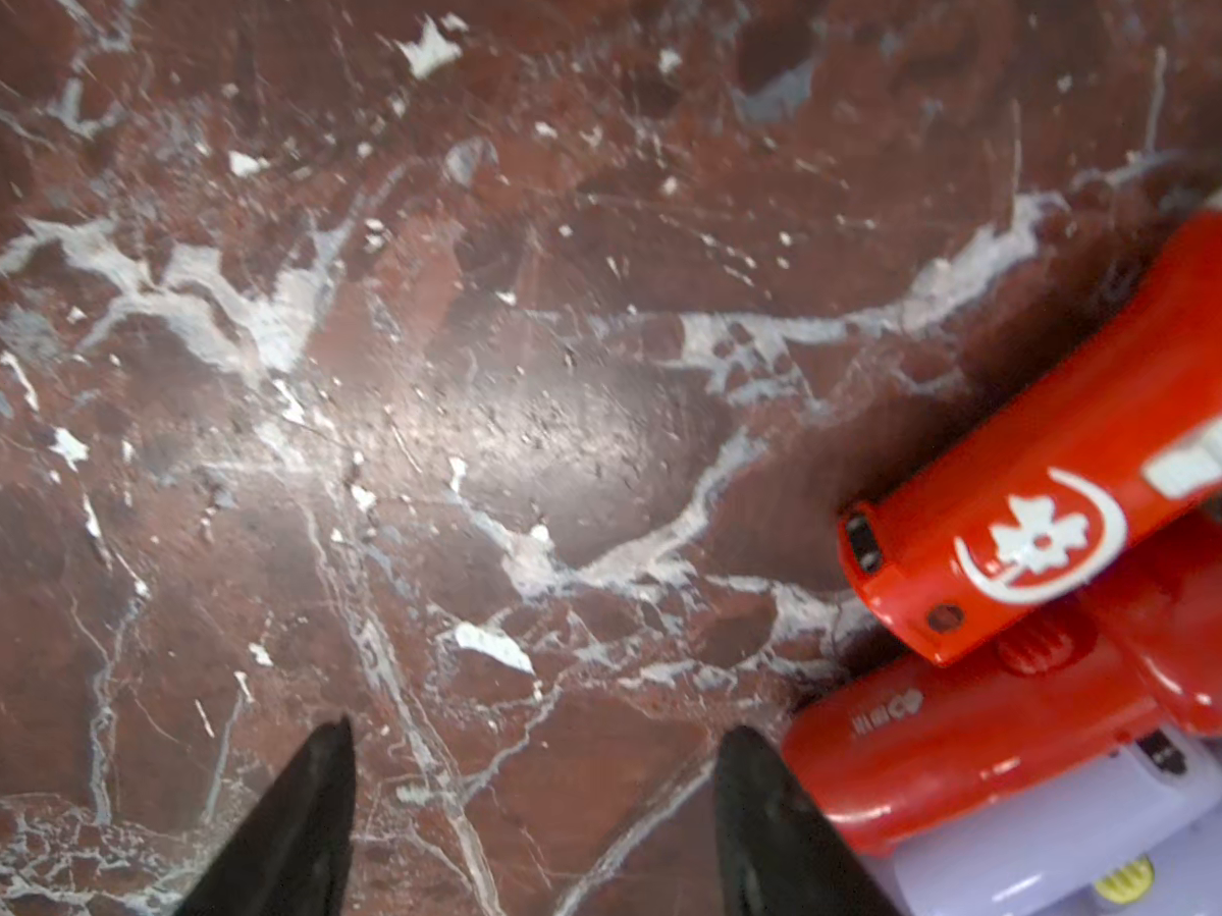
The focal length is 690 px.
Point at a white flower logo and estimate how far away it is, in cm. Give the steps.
Position in the image: (1030, 543)
Endpoints: (1039, 497), (1039, 573)
Apparent size = 573 - 497 = 76 px
Real size ~ 1.7 cm
Distance = focal length * real size / apparent size = 690 * 1.7 / 76 = 15.4 cm
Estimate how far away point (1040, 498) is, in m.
0.150
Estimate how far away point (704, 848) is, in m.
0.243
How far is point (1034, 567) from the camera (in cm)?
15.4
